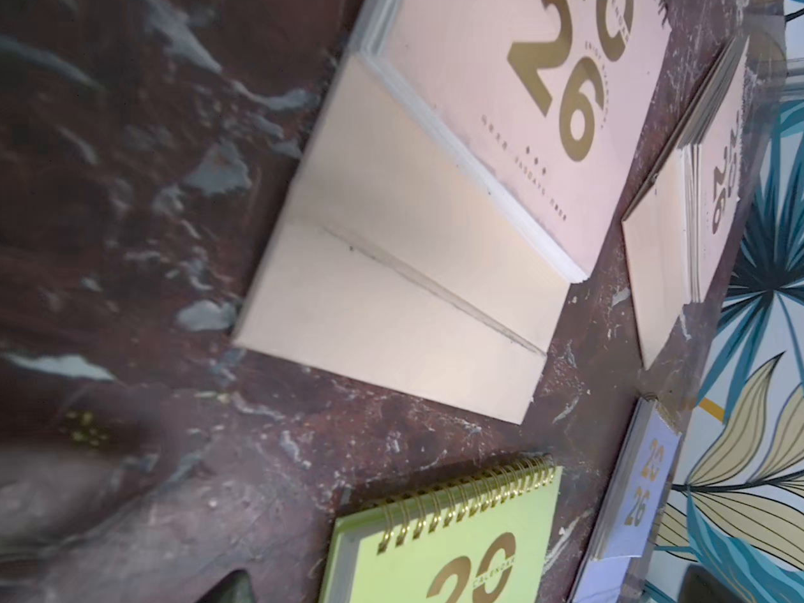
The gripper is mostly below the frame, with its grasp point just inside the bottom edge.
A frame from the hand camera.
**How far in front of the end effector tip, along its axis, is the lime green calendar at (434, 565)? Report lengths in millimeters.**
55 millimeters

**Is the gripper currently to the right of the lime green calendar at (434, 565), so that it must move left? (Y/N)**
Y

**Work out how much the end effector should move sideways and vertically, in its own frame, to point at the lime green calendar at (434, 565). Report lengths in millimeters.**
left 12 millimeters, down 66 millimeters

